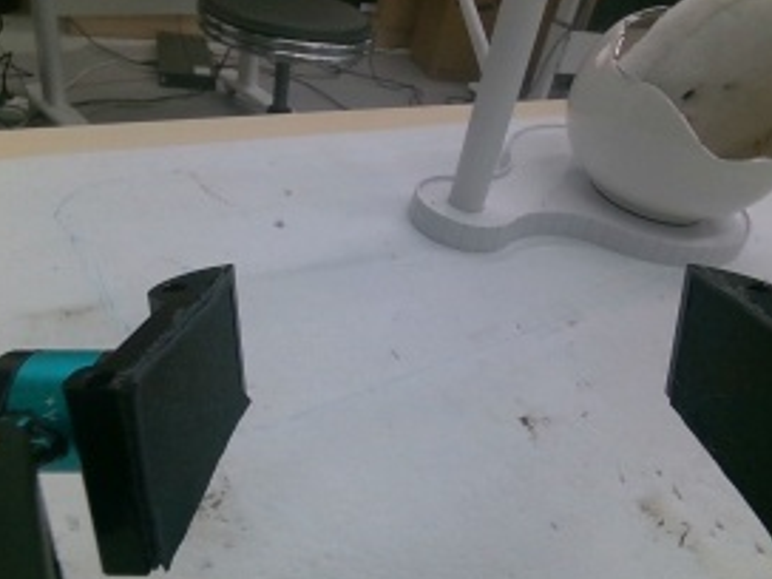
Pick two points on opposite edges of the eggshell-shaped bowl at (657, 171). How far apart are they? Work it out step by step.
Physical span: about 12.3 cm
Edges: (583, 68), (765, 193)
Apparent span = sqrt((765 - 583)^2 + (193 - 68)^2) = 221 px
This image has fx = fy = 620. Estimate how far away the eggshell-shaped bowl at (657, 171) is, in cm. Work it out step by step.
Depth = focal length * physical span / apparent span = 620 * 12.3 / 221 = 34.5 cm
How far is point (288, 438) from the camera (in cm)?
20.3
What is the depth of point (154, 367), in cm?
7.3
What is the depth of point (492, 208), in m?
0.341
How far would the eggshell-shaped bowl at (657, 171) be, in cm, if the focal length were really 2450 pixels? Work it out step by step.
Depth = focal length * physical span / apparent span = 2450 * 12.3 / 221 = 136.4 cm
